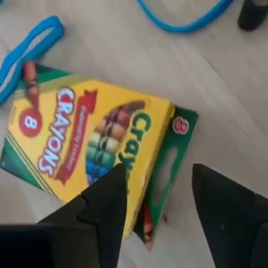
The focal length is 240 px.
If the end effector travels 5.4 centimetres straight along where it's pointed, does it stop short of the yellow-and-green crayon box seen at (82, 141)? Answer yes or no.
No
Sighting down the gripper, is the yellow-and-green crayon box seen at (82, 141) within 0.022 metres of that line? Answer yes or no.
No
